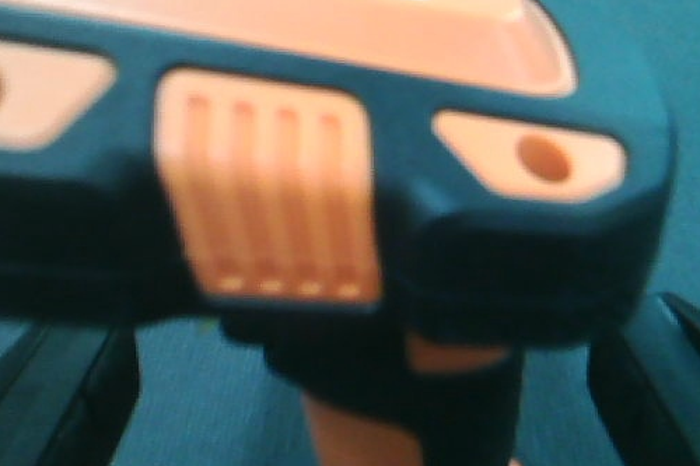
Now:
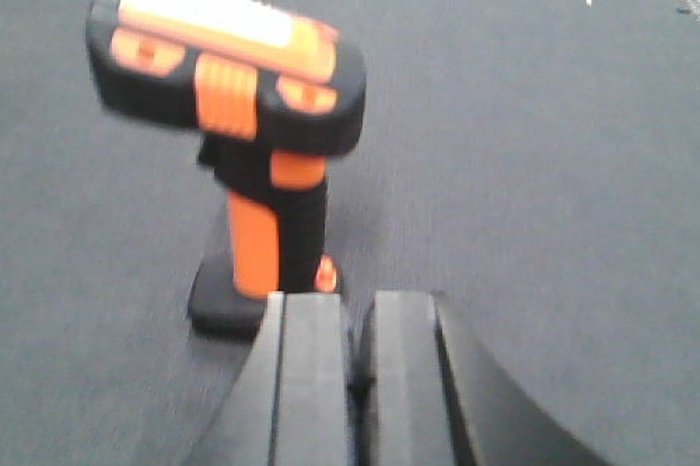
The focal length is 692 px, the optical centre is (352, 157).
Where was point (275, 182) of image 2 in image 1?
[418, 369]
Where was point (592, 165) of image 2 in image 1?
out of view
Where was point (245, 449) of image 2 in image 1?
out of view
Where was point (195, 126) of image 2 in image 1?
[187, 300]
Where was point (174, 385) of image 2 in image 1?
out of view
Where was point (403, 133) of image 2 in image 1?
hidden
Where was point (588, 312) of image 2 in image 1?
out of view
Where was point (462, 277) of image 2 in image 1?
out of view
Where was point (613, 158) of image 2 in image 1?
out of view
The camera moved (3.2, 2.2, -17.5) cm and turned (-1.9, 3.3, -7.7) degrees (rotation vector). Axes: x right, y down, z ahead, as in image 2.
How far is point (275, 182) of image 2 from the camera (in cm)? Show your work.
Same point in image 1: (418, 369)
Lens distortion: small
With the camera's turn undone = (418, 369) rotated by (1.9, -3.3, 7.7) degrees = (351, 348)
Parallax in y = 348 - 182 = 166 px
Pixels from centre = 348 - 157 = 191 px
Depth = (focal length * move down - pixels from centre * move ahead) / parallax = (692 * 2.2 - 191 * (-17.5)) / 166 = (1522.4 - (-3342.5)) / 166 = 4864.9 / 166 = 29.3 cm
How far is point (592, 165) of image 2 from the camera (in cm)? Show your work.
Same point in image 1: out of view, so can't triangulate
Estimated depth: about 47.9 cm
